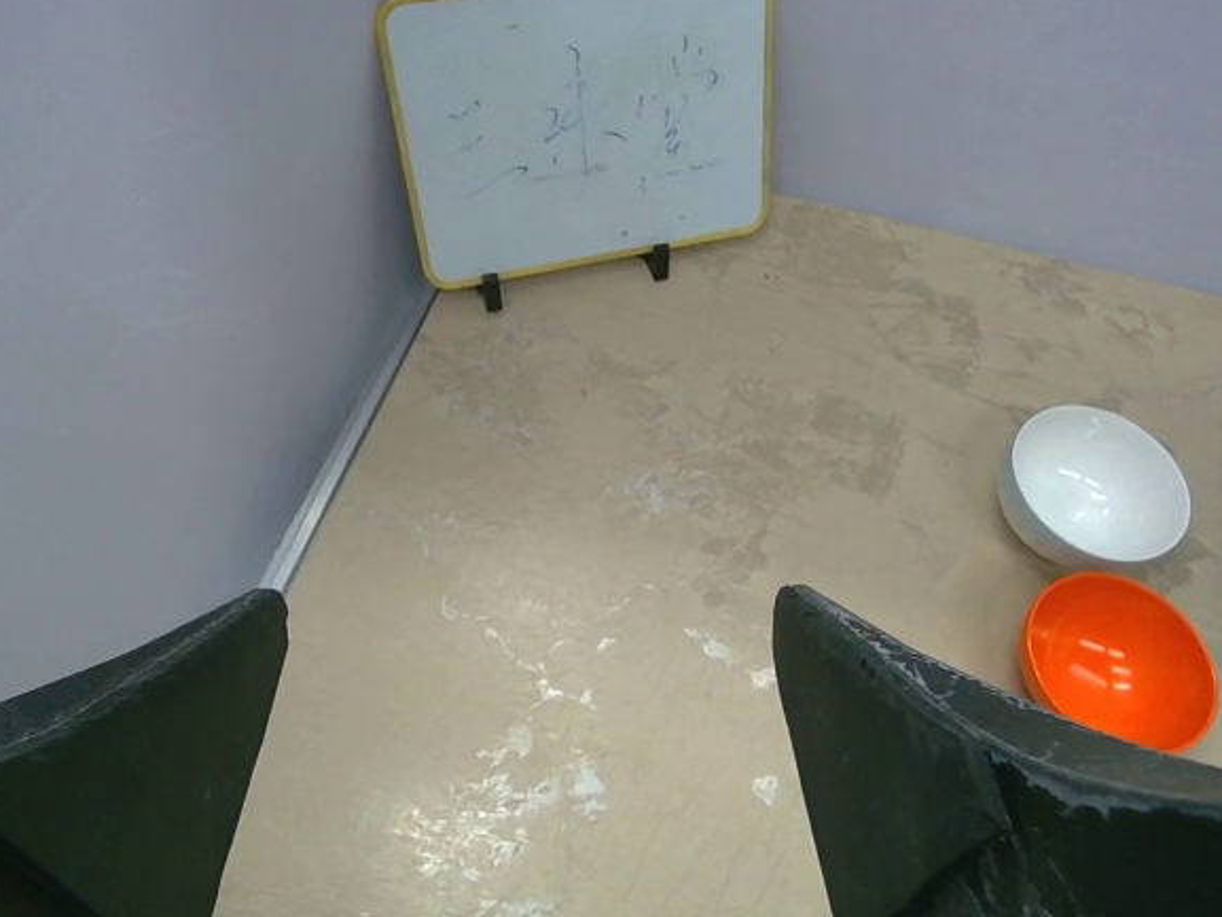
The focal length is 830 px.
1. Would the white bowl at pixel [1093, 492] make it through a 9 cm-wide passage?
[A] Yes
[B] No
[B]
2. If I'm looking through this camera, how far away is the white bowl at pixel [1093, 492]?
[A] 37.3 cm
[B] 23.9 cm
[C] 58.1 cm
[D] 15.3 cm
[C]
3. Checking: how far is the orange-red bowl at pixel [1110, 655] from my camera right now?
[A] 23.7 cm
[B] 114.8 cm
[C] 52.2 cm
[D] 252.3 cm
[C]
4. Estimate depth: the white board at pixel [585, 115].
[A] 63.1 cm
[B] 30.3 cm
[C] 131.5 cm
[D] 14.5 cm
[A]
